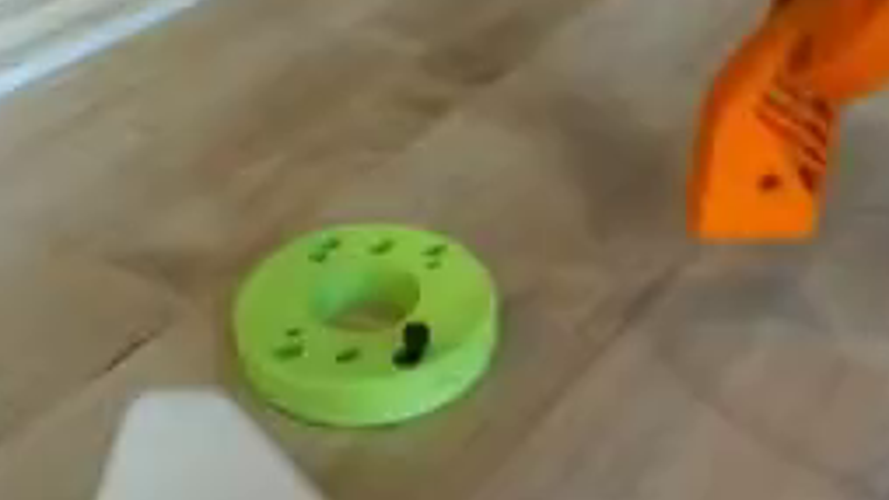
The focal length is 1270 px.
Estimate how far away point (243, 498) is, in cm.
12.0
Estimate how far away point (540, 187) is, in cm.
51.9
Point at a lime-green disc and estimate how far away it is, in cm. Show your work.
Position in the image: (365, 316)
Endpoints: (232, 325), (495, 325)
Apparent size = 495 − 232 = 263 px
True size ≈ 8.8 cm
Depth = focal length × true size ÷ apparent size = 1270 × 8.8 ÷ 263 = 42.5 cm
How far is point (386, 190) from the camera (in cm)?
52.0
